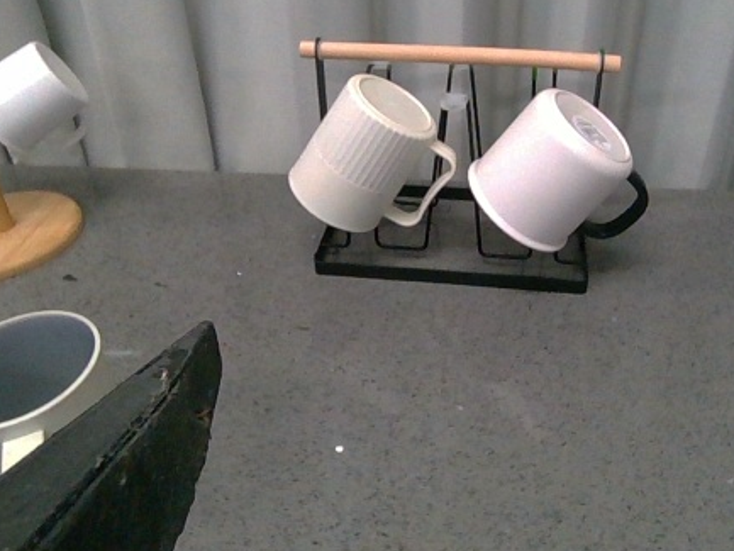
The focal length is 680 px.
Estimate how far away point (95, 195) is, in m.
0.672
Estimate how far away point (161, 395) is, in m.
0.080
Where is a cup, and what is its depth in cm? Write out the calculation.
Pixel: (373, 136)
Endpoints: (335, 227), (417, 100)
Span in pixels = sqrt((417 - 335)^2 + (227 - 100)^2) = 151 px
Actual span: about 11.4 cm
Depth = focal length * actual span / span in pixels = 680 * 11.4 / 151 = 51.3 cm
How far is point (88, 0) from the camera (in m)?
0.605
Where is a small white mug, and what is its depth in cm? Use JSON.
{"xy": [16, 382], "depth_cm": 36.8}
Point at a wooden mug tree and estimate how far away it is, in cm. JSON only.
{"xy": [5, 234], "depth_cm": 59.5}
